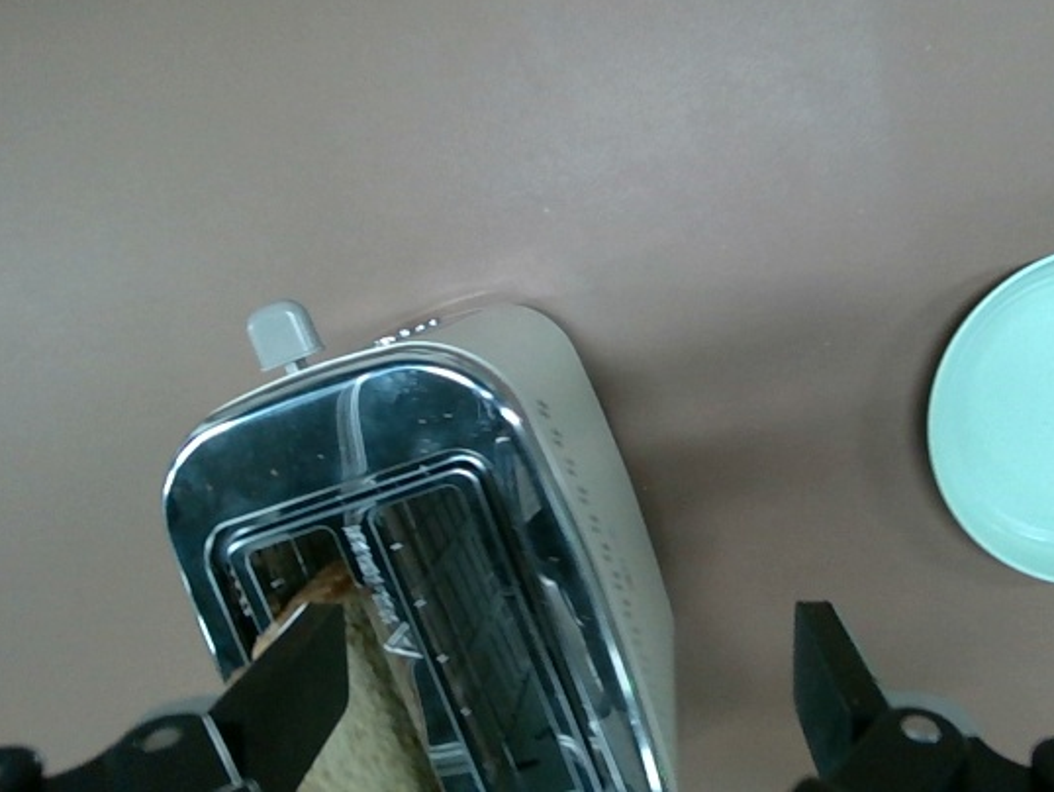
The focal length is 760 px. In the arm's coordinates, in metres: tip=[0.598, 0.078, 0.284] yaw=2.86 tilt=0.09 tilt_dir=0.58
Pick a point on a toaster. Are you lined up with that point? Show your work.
Toaster: pixel (576, 500)
Going straight down, the gripper lands at: (634, 357)
Offset right in the image ≈ -0.016 m
Offset up in the image ≈ -0.024 m
Image right, in the arm's axes = (cos(yaw), sin(yaw)) = (cos(2.86), sin(2.86)) = (-0.961, 0.278)
Image up, in the arm's axes = (-sin(yaw), cos(yaw)) = (-0.278, -0.961)
Move = offset right × image right + offset up × image up = -0.016 × (-0.961, 0.278) + (-0.024) × (-0.278, -0.961) = (0.022, 0.019) m
Goal = tip + move = (0.598, 0.078) + (0.022, 0.019) = (0.620, 0.097) m
Distance to move = √(0.022² + 0.019²) = 0.029 m
Lined up (within 0.02 m)? 0.029 ≥ 0.02, so no
